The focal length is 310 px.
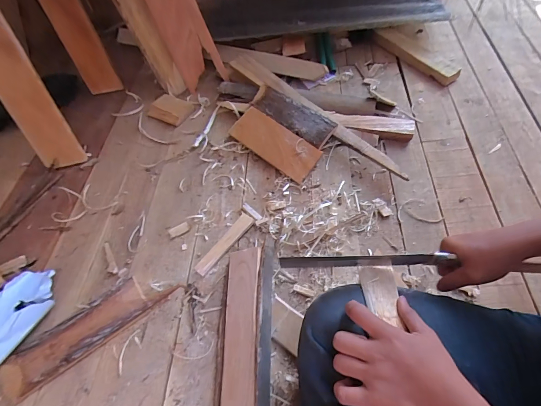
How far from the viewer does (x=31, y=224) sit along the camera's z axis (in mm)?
764

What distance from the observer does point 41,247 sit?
2.388 feet

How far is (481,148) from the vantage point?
69.7 cm

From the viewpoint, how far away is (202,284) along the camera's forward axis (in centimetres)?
62.7

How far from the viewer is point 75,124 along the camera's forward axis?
3.180 ft

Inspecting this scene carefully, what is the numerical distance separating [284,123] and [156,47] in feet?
1.451

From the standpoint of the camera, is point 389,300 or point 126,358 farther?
point 126,358

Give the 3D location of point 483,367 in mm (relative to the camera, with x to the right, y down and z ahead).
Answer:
(237, 183, 325)

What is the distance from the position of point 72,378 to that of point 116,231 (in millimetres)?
285

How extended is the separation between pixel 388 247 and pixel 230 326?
1.081 ft

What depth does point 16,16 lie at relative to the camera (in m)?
1.158

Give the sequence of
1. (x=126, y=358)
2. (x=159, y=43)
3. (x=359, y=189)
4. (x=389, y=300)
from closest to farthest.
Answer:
(x=389, y=300) < (x=126, y=358) < (x=359, y=189) < (x=159, y=43)

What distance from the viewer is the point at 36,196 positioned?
81.4cm

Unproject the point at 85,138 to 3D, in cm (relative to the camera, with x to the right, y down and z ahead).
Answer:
(-49.9, -17.5, 92.2)

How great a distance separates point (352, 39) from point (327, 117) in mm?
381

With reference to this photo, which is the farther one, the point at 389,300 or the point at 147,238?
the point at 147,238

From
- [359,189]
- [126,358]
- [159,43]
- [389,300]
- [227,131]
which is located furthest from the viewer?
[159,43]

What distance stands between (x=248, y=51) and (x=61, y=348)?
84.7cm

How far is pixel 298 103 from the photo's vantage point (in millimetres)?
790

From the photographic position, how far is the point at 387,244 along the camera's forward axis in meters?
0.611

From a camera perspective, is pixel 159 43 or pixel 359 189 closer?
pixel 359 189

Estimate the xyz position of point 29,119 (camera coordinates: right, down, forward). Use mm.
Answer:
(-554, -195, 798)

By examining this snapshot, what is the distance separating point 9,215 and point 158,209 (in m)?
0.341
